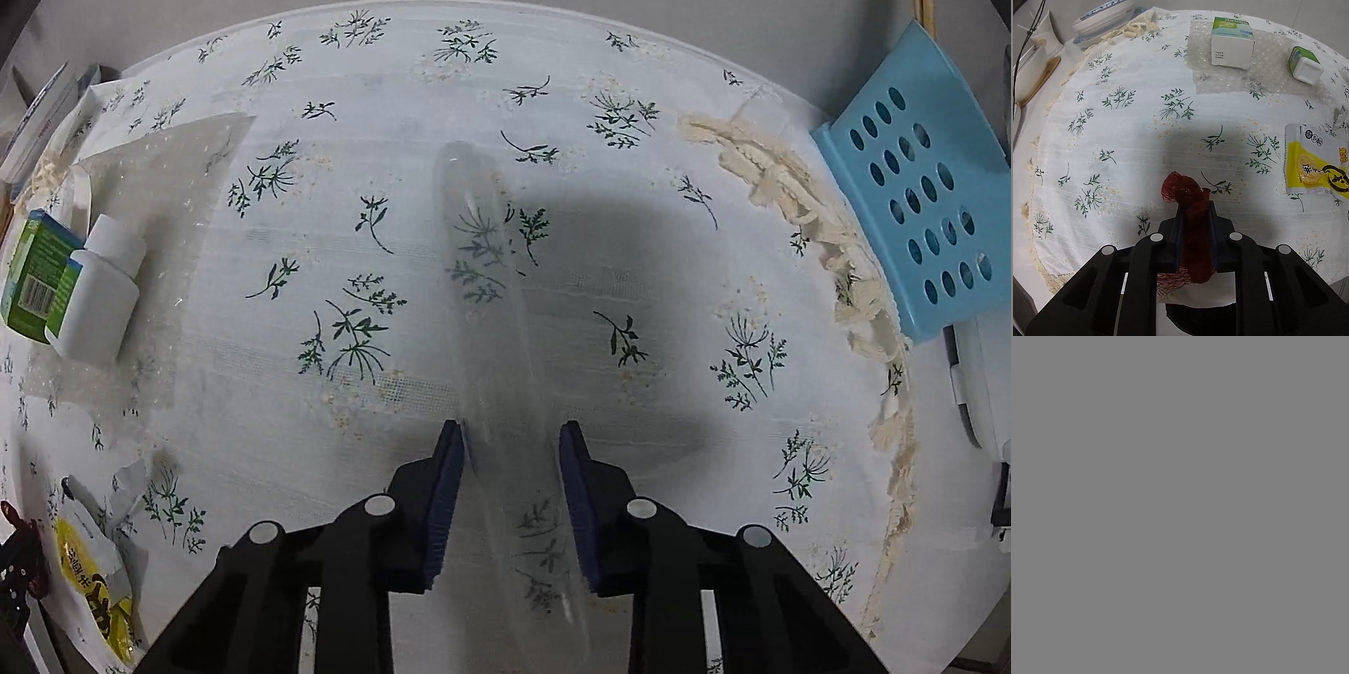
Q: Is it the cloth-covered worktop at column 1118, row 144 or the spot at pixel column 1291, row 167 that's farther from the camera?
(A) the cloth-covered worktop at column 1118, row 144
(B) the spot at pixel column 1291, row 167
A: (A) the cloth-covered worktop at column 1118, row 144
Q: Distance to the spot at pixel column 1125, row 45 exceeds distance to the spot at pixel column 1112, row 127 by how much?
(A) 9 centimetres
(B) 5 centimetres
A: (B) 5 centimetres
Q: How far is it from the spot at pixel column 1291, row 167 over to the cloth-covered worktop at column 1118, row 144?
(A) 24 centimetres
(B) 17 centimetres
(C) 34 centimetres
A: (B) 17 centimetres
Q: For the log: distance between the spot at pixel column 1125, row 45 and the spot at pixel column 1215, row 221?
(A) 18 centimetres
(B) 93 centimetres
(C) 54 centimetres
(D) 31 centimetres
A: (D) 31 centimetres
